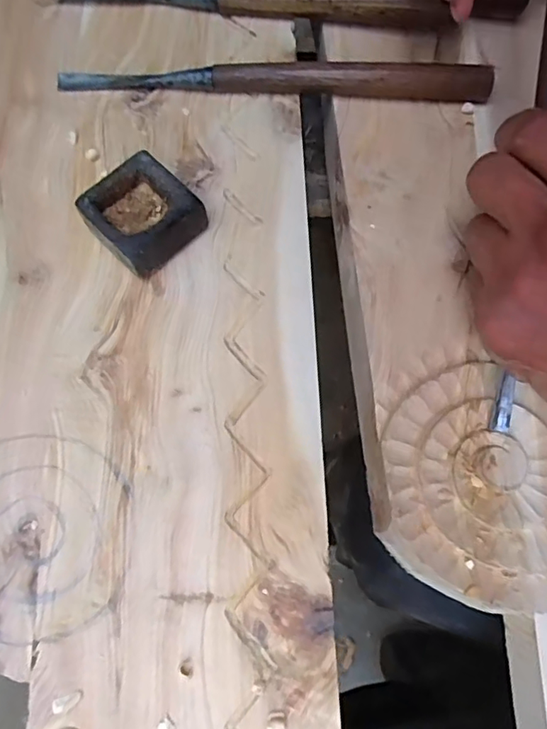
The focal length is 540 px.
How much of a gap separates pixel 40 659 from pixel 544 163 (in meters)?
0.295

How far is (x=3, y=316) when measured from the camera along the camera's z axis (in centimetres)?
27.9

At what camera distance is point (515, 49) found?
332 millimetres

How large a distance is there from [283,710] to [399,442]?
0.124 m

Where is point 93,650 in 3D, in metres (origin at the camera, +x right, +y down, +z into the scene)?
(-0.077, 0.123, 0.230)

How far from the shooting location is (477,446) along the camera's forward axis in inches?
10.01

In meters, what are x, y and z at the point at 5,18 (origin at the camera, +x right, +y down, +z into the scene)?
(-0.173, -0.224, 0.347)

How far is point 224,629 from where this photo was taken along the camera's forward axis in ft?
0.761

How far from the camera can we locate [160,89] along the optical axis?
319 millimetres

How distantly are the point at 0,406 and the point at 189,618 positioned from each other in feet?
0.450

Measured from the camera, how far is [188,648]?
23.0 cm

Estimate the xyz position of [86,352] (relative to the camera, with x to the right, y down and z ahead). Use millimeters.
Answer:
(-95, -6, 272)

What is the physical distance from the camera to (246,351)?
271mm

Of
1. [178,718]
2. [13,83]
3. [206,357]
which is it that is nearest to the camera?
[178,718]

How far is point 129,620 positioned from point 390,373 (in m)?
0.164

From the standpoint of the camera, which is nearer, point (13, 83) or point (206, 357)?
point (206, 357)

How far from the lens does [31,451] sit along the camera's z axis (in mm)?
257

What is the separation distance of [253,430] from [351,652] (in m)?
0.645

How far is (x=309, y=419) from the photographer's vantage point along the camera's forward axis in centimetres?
25.8

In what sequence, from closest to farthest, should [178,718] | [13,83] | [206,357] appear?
[178,718] < [206,357] < [13,83]

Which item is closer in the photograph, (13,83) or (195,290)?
(195,290)

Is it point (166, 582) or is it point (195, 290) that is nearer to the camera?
point (166, 582)
